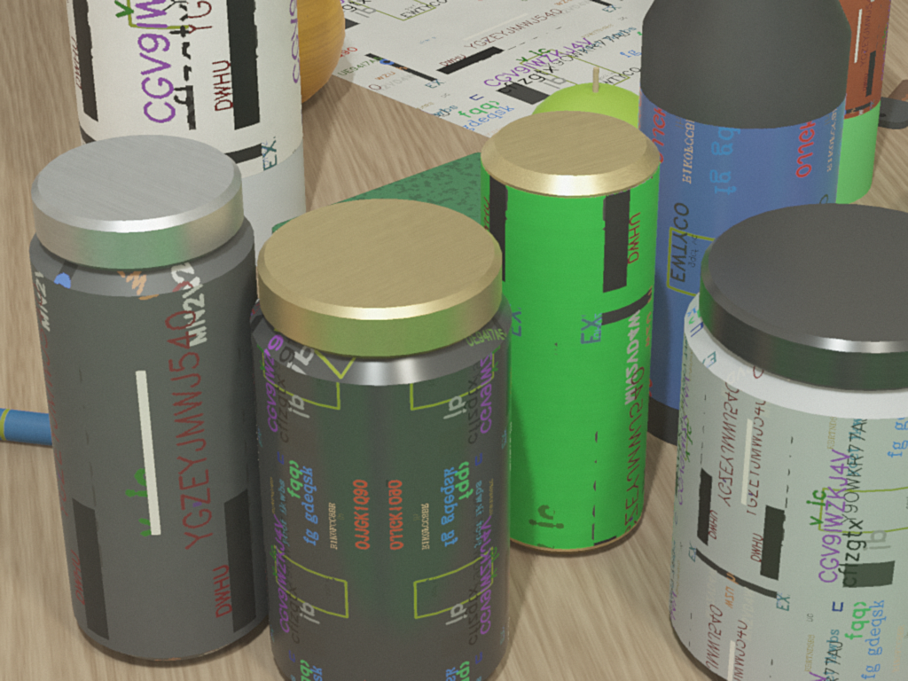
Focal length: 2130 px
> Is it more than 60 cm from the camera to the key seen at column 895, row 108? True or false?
True
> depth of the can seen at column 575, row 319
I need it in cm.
About 63.0 cm
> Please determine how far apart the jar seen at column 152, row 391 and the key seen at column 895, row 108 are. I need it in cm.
About 48.7 cm
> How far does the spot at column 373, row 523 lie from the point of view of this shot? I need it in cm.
About 57.2 cm
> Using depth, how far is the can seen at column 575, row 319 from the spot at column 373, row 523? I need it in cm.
About 9.9 cm
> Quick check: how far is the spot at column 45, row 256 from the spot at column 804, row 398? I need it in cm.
About 20.7 cm
